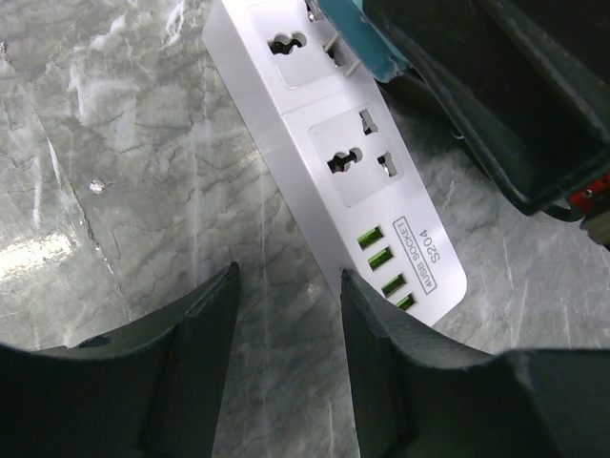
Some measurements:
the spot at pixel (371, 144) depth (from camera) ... 6.0 in.
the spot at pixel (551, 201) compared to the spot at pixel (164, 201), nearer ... The spot at pixel (551, 201).
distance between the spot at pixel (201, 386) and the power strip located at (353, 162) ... 3.8 in.
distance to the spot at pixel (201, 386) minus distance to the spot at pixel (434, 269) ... -2.4 in.
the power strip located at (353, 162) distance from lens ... 5.9 in.
